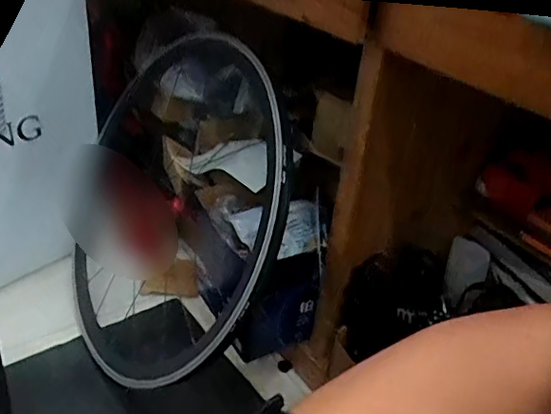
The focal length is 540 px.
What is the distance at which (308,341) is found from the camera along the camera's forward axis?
37.15 inches

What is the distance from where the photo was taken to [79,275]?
3.762 feet

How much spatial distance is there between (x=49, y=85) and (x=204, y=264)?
483 mm

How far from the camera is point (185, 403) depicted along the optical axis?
37.24 inches

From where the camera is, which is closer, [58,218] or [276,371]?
[276,371]

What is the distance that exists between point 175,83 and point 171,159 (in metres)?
0.157

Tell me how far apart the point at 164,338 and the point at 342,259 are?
0.357 m

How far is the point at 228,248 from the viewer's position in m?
0.932

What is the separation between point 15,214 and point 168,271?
338mm

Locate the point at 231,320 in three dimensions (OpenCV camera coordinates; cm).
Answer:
(-6.3, 16.3, 77.8)

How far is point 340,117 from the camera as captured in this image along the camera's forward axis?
2.891ft

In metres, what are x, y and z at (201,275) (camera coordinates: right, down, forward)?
(-0.139, 0.130, 1.017)

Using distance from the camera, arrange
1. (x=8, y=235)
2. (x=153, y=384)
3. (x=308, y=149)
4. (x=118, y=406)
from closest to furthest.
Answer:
(x=153, y=384) < (x=118, y=406) < (x=308, y=149) < (x=8, y=235)

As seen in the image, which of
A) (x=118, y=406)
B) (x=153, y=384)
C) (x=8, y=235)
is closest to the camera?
(x=153, y=384)

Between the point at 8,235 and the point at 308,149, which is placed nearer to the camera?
the point at 308,149

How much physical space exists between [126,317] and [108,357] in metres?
0.081

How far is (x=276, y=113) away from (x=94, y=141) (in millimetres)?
606

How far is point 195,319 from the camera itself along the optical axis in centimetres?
114.2

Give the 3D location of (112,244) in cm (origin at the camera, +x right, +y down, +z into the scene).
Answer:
(-36.5, 8.4, 120.8)

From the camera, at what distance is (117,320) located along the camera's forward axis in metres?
1.028

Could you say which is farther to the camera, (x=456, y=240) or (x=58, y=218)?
(x=58, y=218)

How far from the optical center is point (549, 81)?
0.339 m

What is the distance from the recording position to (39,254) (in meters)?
1.205
